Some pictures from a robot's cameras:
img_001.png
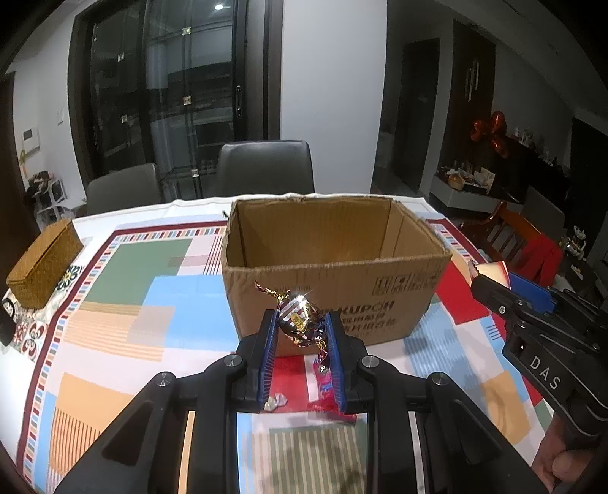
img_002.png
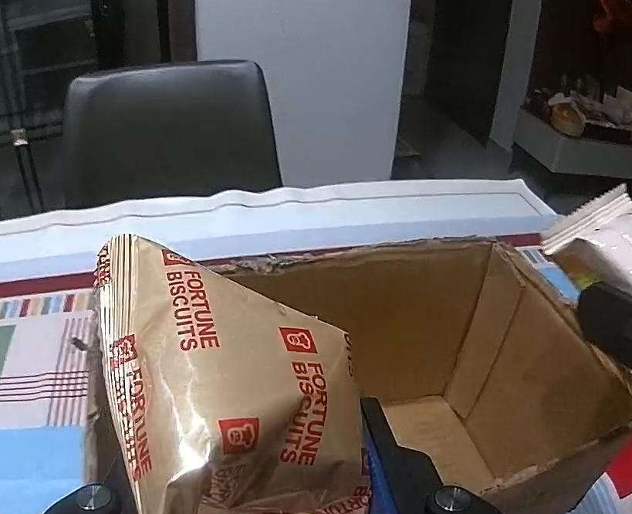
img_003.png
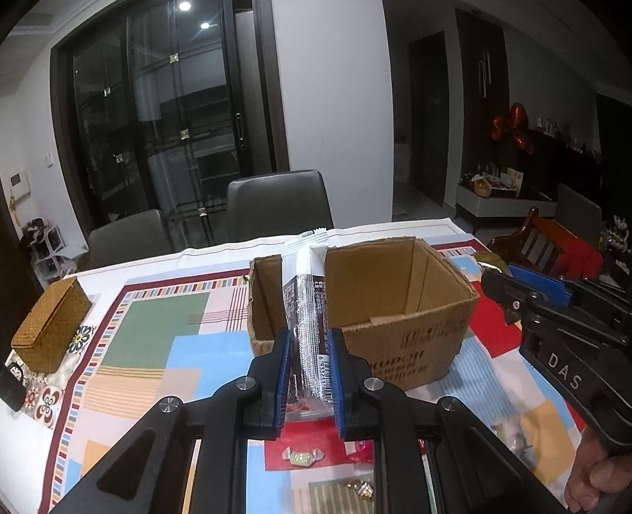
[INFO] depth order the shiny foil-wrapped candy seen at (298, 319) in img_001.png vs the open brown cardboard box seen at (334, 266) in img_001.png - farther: The open brown cardboard box
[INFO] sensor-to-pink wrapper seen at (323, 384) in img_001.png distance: 22.9 cm
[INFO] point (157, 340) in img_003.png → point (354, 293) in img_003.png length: 36.4 cm
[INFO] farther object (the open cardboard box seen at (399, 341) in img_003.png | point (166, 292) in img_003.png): Point (166, 292) in img_003.png
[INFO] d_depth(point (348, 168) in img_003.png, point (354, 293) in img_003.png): 97.2 cm
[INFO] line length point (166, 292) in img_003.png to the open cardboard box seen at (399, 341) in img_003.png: 51.4 cm
